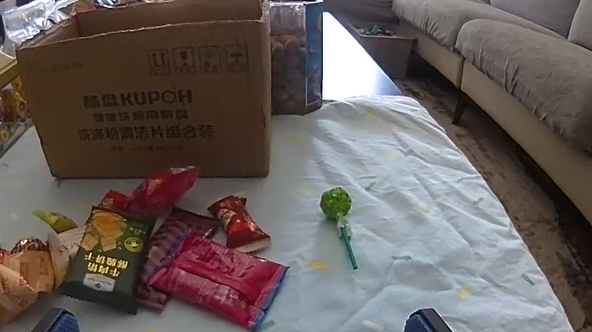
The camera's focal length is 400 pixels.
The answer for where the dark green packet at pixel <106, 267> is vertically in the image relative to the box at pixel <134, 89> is down.
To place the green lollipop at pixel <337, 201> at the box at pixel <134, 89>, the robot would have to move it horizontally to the left in the image.
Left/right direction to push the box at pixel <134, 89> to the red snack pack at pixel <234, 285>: right.
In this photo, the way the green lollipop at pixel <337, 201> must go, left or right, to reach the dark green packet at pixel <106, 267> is left.
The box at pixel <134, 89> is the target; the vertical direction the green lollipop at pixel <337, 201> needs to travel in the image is up.
